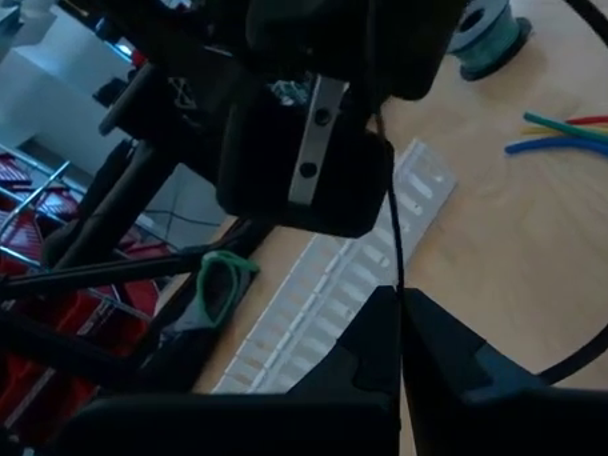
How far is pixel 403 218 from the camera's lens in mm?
289

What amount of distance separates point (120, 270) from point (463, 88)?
16.87 inches

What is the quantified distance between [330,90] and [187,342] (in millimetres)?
374

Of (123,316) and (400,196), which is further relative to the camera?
(123,316)

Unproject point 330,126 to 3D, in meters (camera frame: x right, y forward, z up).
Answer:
(0.010, 0.154, 0.036)

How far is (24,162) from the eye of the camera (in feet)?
7.218

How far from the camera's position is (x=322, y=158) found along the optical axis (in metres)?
0.160

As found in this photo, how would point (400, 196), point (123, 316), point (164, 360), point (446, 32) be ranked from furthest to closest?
point (123, 316) → point (164, 360) → point (400, 196) → point (446, 32)

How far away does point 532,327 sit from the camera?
19.4 cm

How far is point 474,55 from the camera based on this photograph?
0.342 metres

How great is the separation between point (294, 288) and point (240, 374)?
0.239 ft

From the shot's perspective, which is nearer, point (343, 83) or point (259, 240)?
point (343, 83)

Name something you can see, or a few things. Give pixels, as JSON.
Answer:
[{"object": "ziptie", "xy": [399, 255]}]

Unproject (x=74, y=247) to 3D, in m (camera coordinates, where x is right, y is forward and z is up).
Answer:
(-0.398, 0.796, -0.034)

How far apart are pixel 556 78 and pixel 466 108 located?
79 mm

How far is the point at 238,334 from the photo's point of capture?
443mm

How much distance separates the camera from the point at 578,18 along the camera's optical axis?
11.44 inches

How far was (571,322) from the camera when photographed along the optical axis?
0.590 ft
